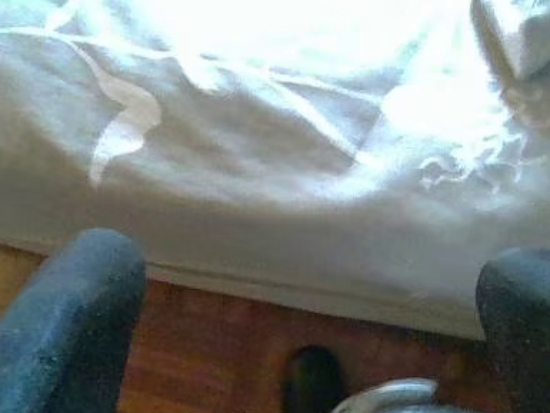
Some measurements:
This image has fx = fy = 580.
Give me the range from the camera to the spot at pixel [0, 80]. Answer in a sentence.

I'd estimate 0.264 m.

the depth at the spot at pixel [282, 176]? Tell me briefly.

Roughly 0.261 m.

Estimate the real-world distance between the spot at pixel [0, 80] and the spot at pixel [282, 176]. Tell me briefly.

About 0.135 m, straight-line.

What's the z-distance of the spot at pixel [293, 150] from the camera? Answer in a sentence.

Its depth is about 0.258 m.

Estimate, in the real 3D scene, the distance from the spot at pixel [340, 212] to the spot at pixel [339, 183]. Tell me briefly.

Just about 0.014 m.

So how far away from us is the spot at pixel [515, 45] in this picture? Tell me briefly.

0.240 m, roughly.

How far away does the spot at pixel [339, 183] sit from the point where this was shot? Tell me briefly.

Roughly 0.259 m from the viewpoint.

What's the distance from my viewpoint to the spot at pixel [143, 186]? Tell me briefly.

Maybe 0.271 m.

